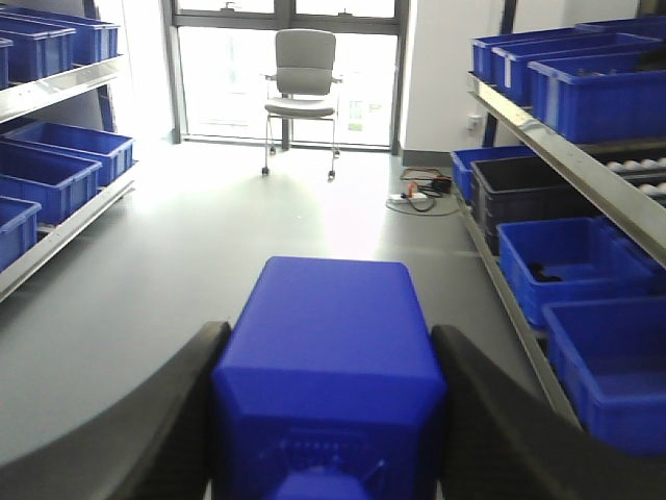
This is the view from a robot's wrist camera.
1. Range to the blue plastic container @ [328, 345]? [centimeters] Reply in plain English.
The range from the camera to the blue plastic container @ [328, 345] is 10.2 cm.
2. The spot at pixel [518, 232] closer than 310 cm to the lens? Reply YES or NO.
YES.
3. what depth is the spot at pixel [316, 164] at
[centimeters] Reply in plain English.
From where the picture was taken, the spot at pixel [316, 164] is about 361.1 cm away.
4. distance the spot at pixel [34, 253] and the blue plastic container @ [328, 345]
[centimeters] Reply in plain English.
A straight line from the spot at pixel [34, 253] to the blue plastic container @ [328, 345] would be 213.6 cm long.
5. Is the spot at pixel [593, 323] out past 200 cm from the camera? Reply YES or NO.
NO.
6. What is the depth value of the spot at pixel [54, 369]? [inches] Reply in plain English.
The depth of the spot at pixel [54, 369] is 63.8 in.
